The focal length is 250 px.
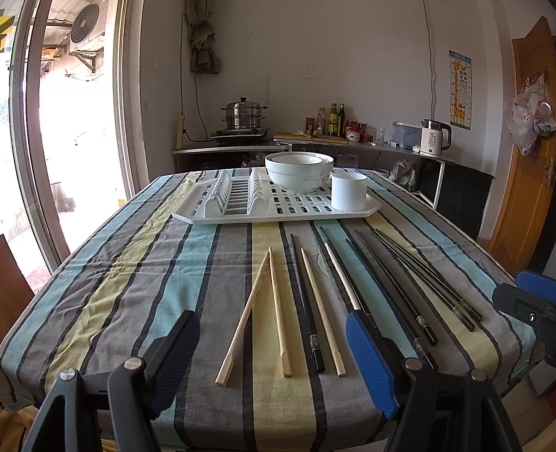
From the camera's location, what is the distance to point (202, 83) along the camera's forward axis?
1649mm

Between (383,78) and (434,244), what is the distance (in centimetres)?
171.0

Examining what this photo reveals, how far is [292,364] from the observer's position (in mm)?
175

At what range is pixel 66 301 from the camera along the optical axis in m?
0.216

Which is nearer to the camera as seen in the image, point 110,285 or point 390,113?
point 110,285

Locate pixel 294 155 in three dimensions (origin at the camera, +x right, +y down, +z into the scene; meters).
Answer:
(0.041, -0.175, 0.594)

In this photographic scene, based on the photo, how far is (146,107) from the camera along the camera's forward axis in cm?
110.7

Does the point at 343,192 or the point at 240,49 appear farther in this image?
the point at 240,49

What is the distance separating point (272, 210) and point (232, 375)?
1.060 feet

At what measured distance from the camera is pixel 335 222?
42.0 cm

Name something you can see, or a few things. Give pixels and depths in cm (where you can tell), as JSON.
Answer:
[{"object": "table", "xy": [134, 294], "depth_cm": 24.4}, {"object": "steamer pot", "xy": [244, 116], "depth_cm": 146.9}, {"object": "white cup", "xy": [349, 191], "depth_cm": 42.4}, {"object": "white dish rack", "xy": [235, 213]}, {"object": "kettle", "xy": [433, 136], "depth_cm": 123.4}]

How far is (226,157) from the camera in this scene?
5.230ft

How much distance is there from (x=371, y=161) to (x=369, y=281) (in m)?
1.720

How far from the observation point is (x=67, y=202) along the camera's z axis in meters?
2.139

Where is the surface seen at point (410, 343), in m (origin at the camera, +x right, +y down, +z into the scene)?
(0.125, 0.106, 0.188)

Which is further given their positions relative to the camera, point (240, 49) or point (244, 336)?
point (240, 49)

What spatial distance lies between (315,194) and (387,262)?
26.8 cm

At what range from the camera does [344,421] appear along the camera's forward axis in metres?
0.128
